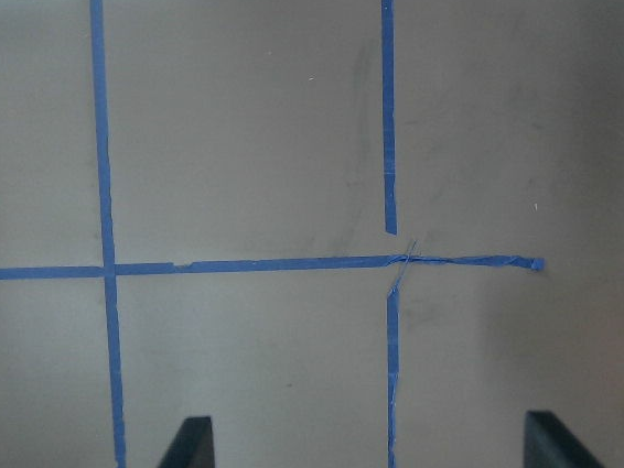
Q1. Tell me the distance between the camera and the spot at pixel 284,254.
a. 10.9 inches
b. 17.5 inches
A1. b

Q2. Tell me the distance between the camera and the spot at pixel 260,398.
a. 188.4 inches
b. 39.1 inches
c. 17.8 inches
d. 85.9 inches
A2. c

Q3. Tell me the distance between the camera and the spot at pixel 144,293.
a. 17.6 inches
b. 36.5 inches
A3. a

